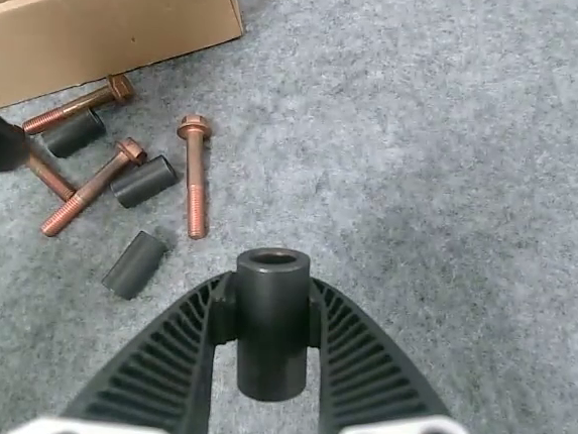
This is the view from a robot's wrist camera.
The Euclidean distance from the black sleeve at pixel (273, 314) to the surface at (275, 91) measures 7.9 in.
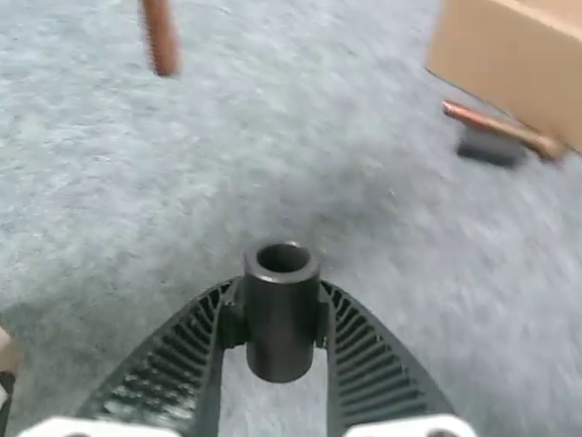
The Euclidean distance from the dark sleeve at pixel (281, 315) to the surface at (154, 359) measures 1.3 in.
